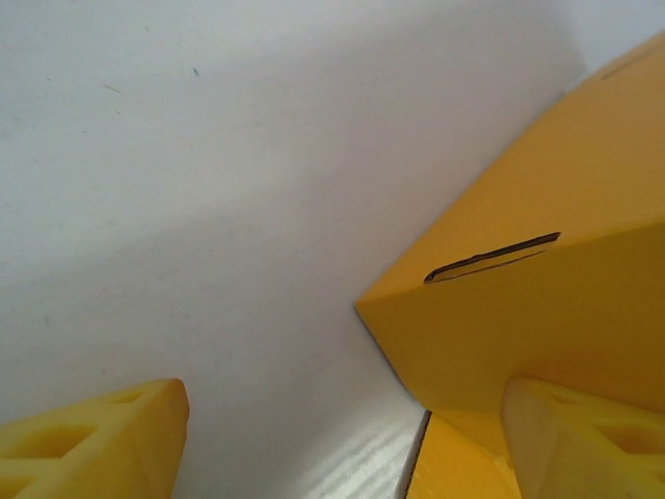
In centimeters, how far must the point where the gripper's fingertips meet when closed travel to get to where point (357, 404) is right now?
2.8

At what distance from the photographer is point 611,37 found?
0.907ft

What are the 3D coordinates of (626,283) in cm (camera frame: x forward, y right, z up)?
(6.2, 4.6, -0.5)

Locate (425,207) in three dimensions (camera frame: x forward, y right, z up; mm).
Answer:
(150, 35, 15)

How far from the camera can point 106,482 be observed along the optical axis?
64mm

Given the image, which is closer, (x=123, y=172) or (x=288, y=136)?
(x=123, y=172)

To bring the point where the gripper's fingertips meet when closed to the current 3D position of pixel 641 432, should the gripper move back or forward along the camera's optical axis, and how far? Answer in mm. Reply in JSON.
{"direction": "back", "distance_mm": 24}

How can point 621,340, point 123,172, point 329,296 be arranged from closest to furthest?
point 621,340
point 123,172
point 329,296

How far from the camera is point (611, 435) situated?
0.069 m

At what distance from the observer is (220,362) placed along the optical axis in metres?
0.102

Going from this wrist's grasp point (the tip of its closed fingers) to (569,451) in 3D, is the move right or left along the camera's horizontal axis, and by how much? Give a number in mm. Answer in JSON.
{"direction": "right", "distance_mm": 38}

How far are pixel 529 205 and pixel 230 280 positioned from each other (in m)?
0.077

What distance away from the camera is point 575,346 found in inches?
2.94

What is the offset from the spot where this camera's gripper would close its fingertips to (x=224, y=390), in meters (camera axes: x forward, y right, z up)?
(0.008, -0.028, 0.000)

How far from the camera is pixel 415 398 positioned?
128 millimetres

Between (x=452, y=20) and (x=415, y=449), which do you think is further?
(x=452, y=20)

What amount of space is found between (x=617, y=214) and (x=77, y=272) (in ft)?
0.348

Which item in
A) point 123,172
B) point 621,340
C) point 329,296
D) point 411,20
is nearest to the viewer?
point 621,340

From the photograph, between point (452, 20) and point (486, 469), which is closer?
point (486, 469)

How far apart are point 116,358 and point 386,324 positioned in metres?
0.069

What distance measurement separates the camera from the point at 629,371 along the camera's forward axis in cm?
7.0

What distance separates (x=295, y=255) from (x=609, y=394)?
8.0 cm

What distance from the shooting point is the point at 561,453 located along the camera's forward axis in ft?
0.227

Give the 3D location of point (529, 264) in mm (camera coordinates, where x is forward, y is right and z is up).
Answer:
(73, 36, -3)

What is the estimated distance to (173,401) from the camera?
0.287 feet

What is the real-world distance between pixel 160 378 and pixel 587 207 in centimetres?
9.6

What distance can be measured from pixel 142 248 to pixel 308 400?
0.058m
